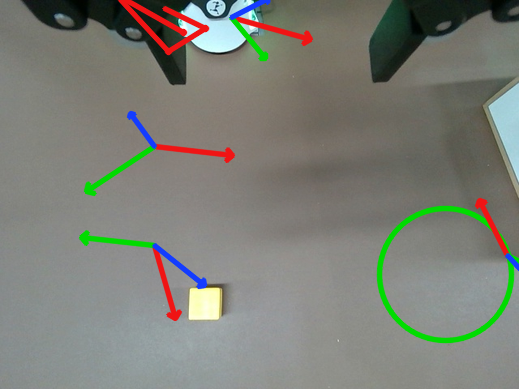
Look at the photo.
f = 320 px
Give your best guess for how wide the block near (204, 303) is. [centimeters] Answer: roughly 5.6 centimetres
